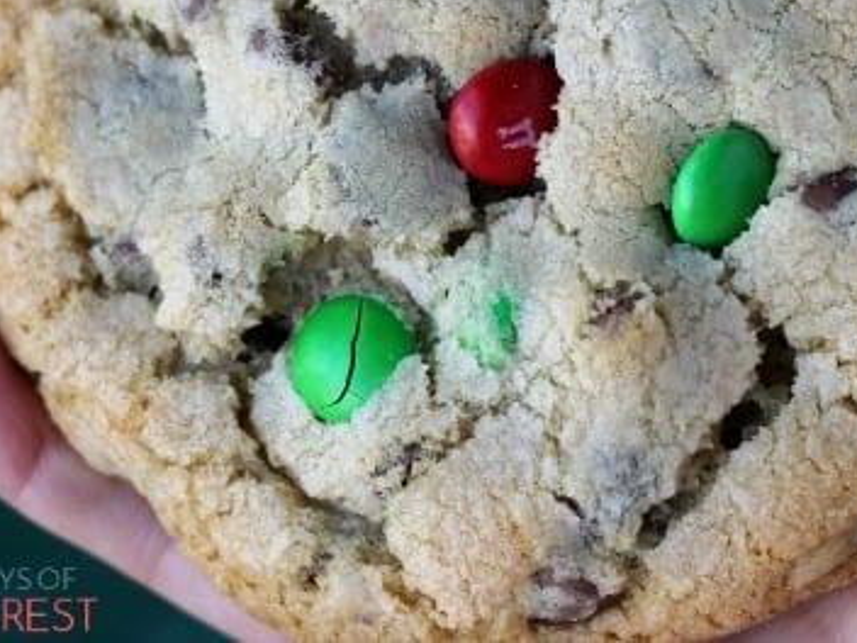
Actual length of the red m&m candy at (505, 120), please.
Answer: 1.4 cm
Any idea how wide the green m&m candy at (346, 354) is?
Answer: 1.3 cm
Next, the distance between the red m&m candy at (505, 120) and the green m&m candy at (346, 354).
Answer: 2.8 cm
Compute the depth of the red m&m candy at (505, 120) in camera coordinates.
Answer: 31.3 cm
